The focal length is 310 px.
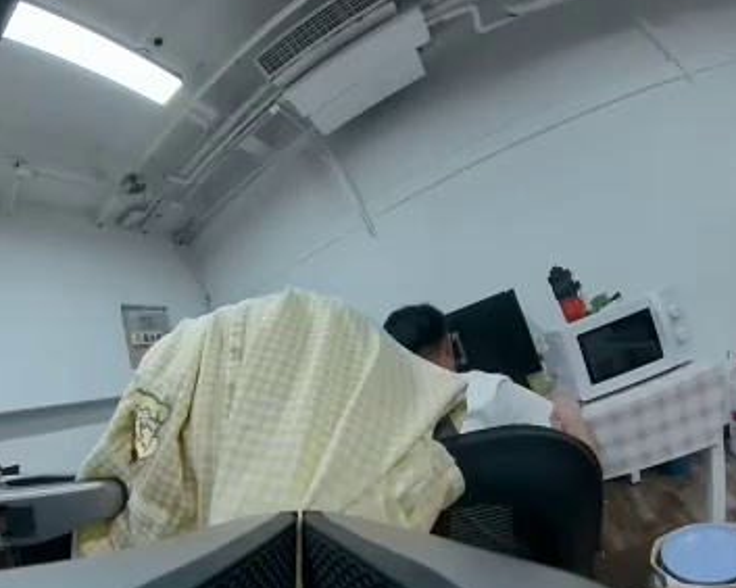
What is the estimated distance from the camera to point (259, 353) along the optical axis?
0.581 feet

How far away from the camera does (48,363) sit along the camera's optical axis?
1.37m

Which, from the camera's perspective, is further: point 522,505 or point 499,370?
point 499,370

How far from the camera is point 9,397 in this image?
1.05m

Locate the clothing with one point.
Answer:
[278, 407]

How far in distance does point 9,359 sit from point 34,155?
1.52 metres

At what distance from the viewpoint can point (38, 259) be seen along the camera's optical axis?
1.54 m

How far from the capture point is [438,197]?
7.217ft

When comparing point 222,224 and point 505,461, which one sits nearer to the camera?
point 505,461

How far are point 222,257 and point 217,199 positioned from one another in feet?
1.92

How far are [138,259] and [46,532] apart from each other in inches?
119.43

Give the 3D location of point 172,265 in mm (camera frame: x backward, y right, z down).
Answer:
(-2746, -1903, -343)

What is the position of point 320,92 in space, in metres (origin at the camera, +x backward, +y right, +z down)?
(-1.986, -0.268, -1.358)

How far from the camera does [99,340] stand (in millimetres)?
1770

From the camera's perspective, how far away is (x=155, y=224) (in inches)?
104.04

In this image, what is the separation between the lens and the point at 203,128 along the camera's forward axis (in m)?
2.15

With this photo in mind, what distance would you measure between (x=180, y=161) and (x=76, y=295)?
55.52 inches

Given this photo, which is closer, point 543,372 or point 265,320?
point 265,320
